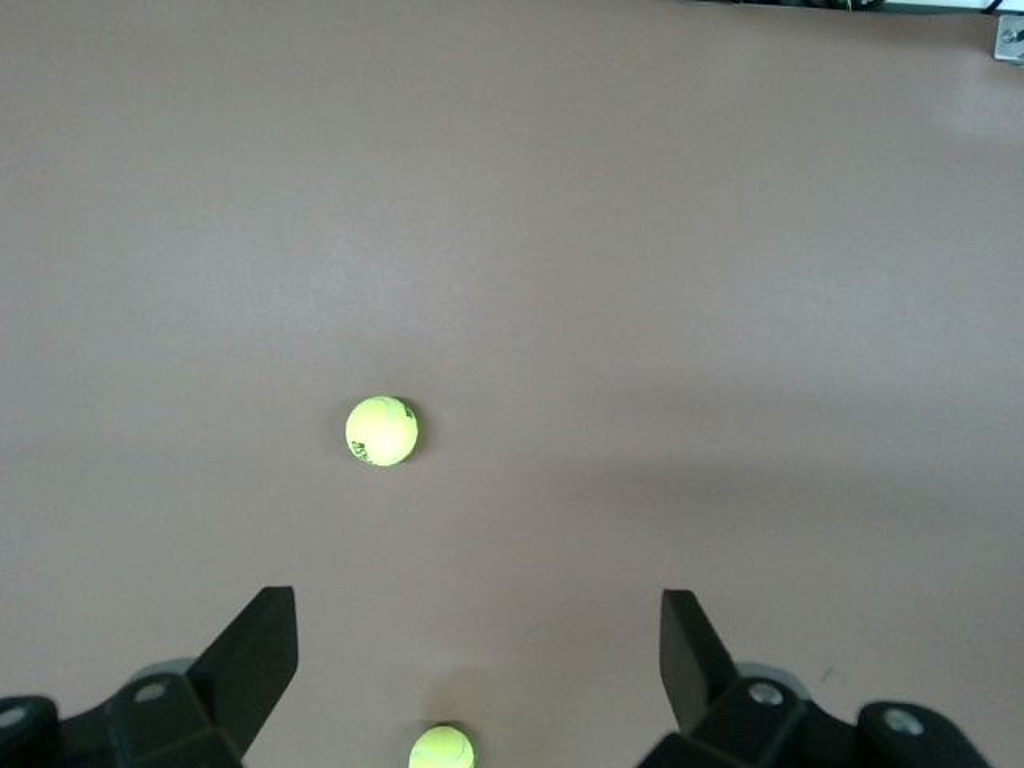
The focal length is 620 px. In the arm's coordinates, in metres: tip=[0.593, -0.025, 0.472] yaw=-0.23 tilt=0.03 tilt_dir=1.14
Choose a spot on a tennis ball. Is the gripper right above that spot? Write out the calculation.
Tennis ball: pixel (381, 431)
Where the gripper would land: (505, 425)
Error right in the image ≈ -0.117 m
Error up in the image ≈ 0.003 m
Image right, in the arm's axes = (cos(yaw), sin(yaw)) = (cos(-0.23), sin(-0.23)) = (0.974, -0.228)
Image up, in the arm's axes = (-sin(yaw), cos(yaw)) = (0.228, 0.974)
Move = error right × image right + error up × image up = -0.117 × (0.974, -0.228) + 0.003 × (0.228, 0.974) = (-0.113, 0.030) m
Goal = tip + move = (0.593, -0.025) + (-0.113, 0.030) = (0.480, 0.005) m
Length of the move = √((-0.113)² + 0.030²) = 0.117 m
Lined up (within 0.02 m)? 0.117 ≥ 0.02, so no
